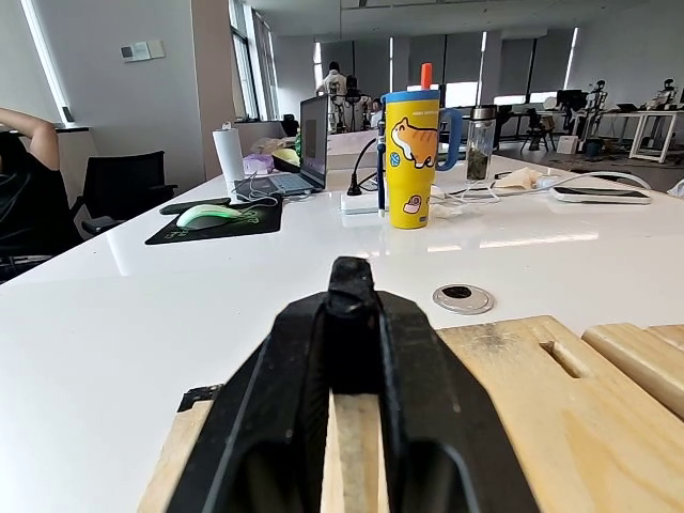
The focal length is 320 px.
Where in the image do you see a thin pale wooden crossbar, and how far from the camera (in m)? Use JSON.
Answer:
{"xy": [354, 461], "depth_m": 0.087}

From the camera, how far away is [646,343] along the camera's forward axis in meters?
0.211

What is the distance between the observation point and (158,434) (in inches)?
7.84

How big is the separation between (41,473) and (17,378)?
0.123m

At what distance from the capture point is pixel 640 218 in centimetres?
49.9

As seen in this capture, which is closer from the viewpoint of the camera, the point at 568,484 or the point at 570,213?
the point at 568,484

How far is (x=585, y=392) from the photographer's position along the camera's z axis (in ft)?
0.575

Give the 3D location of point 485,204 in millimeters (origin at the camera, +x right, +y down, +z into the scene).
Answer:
(272, -150, 644)

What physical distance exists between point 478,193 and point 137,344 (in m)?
0.692

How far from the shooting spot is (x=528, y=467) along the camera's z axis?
141 millimetres

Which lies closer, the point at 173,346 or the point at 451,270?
the point at 173,346

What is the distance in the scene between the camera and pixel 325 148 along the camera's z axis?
87.6 centimetres

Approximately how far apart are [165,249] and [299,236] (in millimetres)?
221

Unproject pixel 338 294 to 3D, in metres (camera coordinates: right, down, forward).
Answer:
(-0.003, 0.004, 0.085)

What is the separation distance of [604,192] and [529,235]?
0.962 feet

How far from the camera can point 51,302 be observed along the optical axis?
37.5cm

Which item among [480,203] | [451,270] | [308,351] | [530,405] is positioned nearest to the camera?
[308,351]

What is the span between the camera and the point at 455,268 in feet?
1.260
